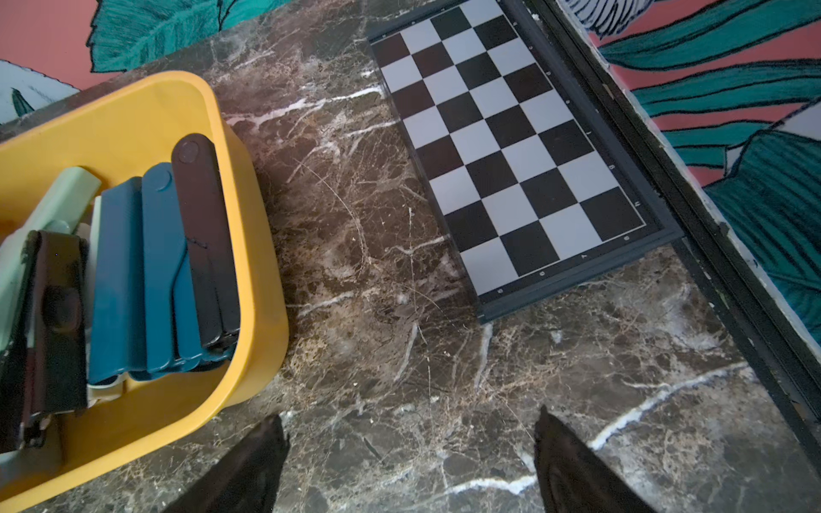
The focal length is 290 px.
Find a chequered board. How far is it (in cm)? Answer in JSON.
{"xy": [537, 207], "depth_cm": 19.0}
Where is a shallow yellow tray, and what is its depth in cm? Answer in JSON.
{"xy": [121, 134], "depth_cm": 24.3}
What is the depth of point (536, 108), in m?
0.211
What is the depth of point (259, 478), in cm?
7.8
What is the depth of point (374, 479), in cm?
19.3
